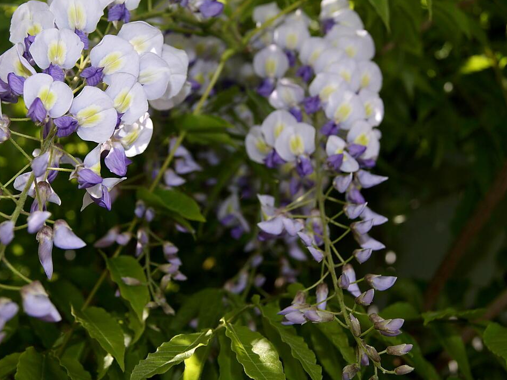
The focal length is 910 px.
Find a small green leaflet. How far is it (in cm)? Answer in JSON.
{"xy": [171, 354], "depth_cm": 38.8}
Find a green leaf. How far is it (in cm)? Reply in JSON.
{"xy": [293, 342], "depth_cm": 40.1}
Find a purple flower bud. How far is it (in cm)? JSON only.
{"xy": [45, 249], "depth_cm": 36.4}
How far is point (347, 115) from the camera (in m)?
0.494
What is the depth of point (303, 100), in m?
0.508
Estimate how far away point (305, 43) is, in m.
0.532
